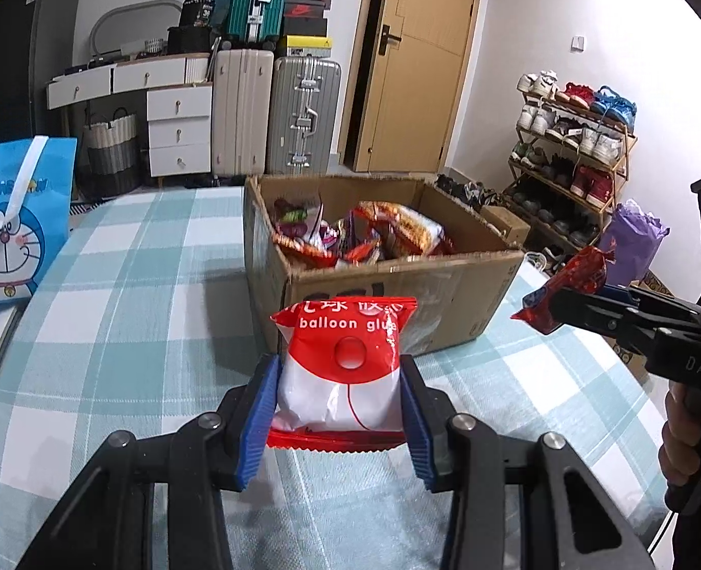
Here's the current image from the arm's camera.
Q1. Which is closer: the box at <398, 282>, point <412, 56>?
A1. The box at <398, 282>

Q2. Which is closer: point <435, 234>, point <306, 46>?
A2. Point <435, 234>

Q3. Which is closer: point <277, 530>, point <485, 247>?
A3. Point <277, 530>

Q4. Which is closer: point <211, 396>, point <462, 65>?
A4. Point <211, 396>

Q5. Distance between the box at <398, 282> and point <306, 46> please
Roughly is fine.
A5. 80 inches

Q6. Give an estimate of the distance between point <412, 56> and point <277, 530>. Roughly is fine.
A6. 116 inches

